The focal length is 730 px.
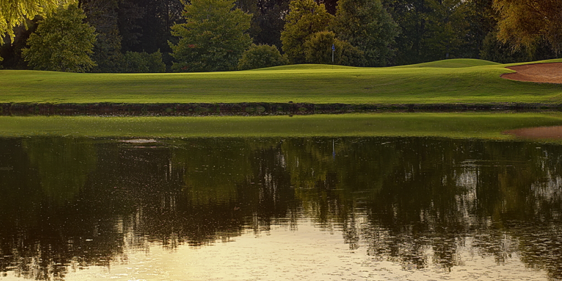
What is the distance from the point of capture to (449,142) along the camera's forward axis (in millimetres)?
21251

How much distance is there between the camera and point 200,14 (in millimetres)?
70590

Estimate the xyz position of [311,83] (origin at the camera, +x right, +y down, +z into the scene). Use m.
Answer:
(1.78, -3.36, 42.73)

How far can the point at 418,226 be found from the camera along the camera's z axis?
1034 cm

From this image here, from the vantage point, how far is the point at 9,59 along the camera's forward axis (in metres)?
73.4

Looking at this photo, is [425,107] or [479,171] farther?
[425,107]

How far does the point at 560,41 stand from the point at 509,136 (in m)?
17.6

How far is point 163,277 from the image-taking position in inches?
319

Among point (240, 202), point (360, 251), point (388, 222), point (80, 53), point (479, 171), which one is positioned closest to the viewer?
point (360, 251)

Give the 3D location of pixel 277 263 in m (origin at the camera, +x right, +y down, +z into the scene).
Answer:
(-0.04, 1.44, 8.60)

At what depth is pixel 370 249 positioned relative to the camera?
30.0 feet

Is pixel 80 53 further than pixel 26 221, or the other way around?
pixel 80 53

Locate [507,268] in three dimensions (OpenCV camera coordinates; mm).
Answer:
(2535, 1438, 8095)

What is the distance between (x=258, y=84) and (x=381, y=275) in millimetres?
34829

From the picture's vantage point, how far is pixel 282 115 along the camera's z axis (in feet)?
109

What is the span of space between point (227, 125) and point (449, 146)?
428 inches

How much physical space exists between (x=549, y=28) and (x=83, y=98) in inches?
982

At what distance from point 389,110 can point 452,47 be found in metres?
44.6

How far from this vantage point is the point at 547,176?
582 inches

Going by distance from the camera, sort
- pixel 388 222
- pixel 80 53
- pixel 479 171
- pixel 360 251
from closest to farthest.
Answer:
pixel 360 251 < pixel 388 222 < pixel 479 171 < pixel 80 53

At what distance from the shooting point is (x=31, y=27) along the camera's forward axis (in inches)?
2735

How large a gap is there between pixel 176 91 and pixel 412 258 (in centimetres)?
3363
